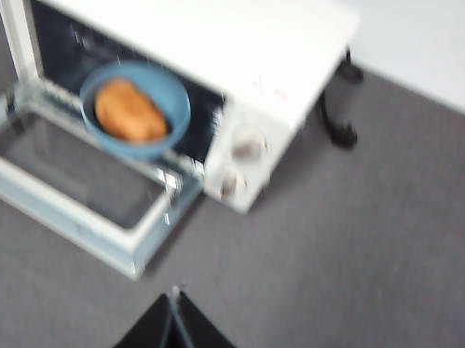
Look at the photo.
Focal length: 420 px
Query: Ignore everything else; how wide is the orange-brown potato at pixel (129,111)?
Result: 0.060 m
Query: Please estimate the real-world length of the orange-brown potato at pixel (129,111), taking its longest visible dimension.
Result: 0.086 m
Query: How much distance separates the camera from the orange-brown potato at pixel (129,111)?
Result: 0.450 m
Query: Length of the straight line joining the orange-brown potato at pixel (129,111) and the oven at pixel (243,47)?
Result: 0.133 m
